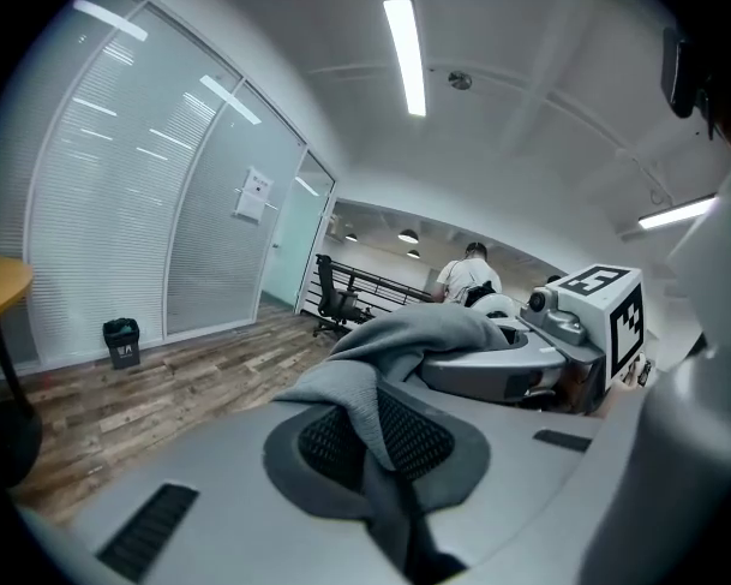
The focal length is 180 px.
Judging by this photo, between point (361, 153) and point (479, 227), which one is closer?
point (479, 227)

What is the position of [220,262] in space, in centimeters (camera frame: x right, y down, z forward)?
(-138.9, -29.3, 145.7)

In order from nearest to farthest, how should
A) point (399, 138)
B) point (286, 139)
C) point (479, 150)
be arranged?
point (286, 139), point (479, 150), point (399, 138)

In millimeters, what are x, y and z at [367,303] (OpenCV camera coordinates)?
(37, 168, 2789)

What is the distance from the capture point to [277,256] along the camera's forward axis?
2.740m

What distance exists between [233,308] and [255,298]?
316 millimetres

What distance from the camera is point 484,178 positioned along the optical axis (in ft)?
7.300

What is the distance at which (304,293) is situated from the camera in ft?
9.795

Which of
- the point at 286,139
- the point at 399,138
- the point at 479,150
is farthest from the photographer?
the point at 399,138

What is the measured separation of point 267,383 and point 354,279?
80.67 inches

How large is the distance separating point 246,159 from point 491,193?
10.353ft

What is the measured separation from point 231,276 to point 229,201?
75.1 cm

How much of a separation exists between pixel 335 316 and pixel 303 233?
1440 millimetres

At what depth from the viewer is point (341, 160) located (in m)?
2.588

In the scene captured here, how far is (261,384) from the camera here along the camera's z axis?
3.956ft

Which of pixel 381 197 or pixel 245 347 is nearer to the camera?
pixel 245 347

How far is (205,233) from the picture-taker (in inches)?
48.22

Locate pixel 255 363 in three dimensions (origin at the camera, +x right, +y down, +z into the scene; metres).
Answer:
(-0.993, 0.633, 1.418)

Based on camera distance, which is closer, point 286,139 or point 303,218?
point 286,139

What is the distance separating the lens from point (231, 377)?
113.5 centimetres

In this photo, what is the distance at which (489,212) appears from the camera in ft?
7.430

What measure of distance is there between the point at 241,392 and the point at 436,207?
314.9 centimetres

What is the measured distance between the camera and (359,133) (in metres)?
2.612
